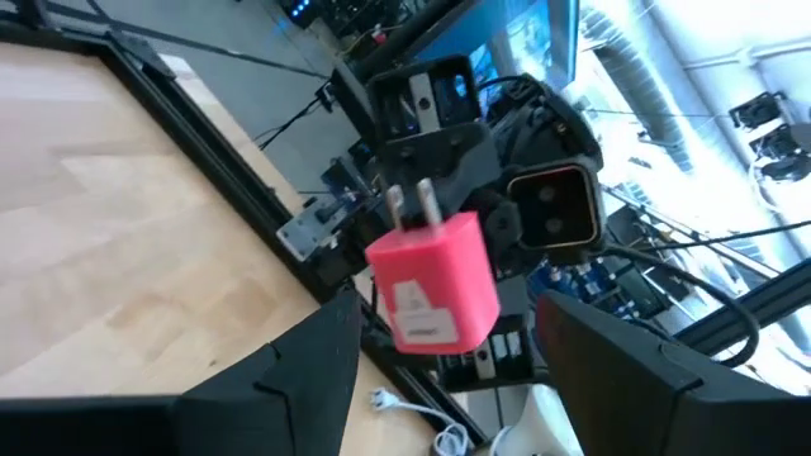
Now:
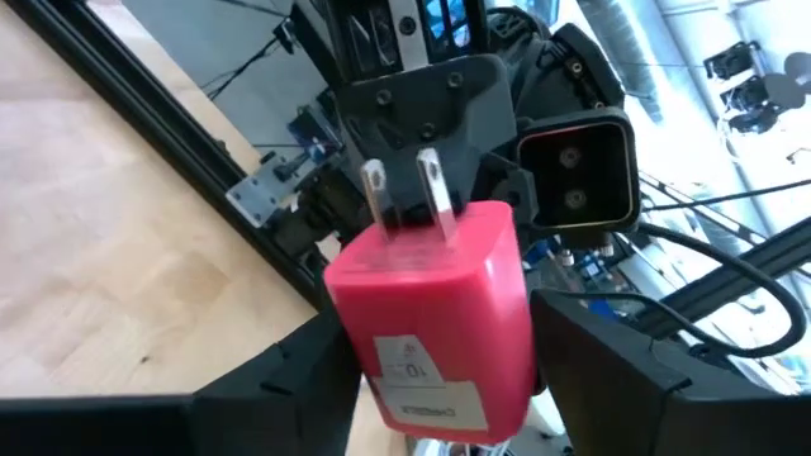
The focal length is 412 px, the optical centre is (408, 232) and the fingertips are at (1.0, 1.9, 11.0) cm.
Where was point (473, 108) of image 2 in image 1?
[465, 157]
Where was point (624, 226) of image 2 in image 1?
[594, 244]
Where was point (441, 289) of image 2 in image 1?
[428, 251]
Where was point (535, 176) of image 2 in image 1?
[519, 207]
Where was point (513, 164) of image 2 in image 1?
[503, 197]
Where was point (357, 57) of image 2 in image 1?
[390, 123]
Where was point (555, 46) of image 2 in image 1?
[545, 111]
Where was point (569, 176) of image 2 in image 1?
[550, 209]
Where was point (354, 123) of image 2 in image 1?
[387, 169]
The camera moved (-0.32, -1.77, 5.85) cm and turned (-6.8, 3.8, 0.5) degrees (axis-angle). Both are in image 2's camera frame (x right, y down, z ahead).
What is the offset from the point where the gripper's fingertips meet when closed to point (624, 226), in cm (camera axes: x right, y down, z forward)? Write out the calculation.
In image 1: (594, 244)
Lens distortion: small
With the camera's turn undone = (594, 244) rotated by (6.8, -3.8, -0.5) degrees = (563, 194)
Parallax in x = 563 - 624 = -61 px
Pixels from centre = 563 - 408 = 155 px
Depth = (focal length · move right - pixels from centre · move ahead) / parallax = (412 · (-0.32) - 155 · 5.85) / (-61) = (-131.84 - 906.75) / (-61) = -1038.59 / (-61) = 17.0 cm
Right of the camera = (x - centre x) · depth / focal length = (624 - 408) · 17.0 / 412 = 8.9 cm
Down from the camera = (y - centre y) · depth / focal length = (226 - 232) · 17.0 / 412 = -0.2 cm
Offset = (right, down, depth) - fingertips = (8.9, -0.2, 17.0) - (1.0, 1.9, 11.0) = (7.9, -2.1, 6.0) cm
Between the fingers? no
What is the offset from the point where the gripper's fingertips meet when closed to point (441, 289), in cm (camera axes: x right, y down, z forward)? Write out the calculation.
In image 1: (428, 251)
Lens distortion: small
With the camera's turn undone = (428, 251) rotated by (6.8, -3.8, -0.5) degrees = (401, 202)
Parallax in y = 202 - 289 = -87 px
Pixels from centre = 202 - 232 = -30 px
Depth = (focal length · move down - pixels from centre · move ahead) / parallax = (412 · (-1.77) - (-30) · 5.85) / (-87) = (-729.24 - (-175.5)) / (-87) = -553.74 / (-87) = 6.4 cm
Right of the camera = (x - centre x) · depth / focal length = (441 - 408) · 6.4 / 412 = 0.5 cm
Down from the camera = (y - centre y) · depth / focal length = (289 - 232) · 6.4 / 412 = 0.9 cm
Offset = (right, down, depth) - fingertips = (0.5, 0.9, 6.4) - (1.0, 1.9, 11.0) = (-0.5, -1.0, -4.6) cm
Between the fingers? no
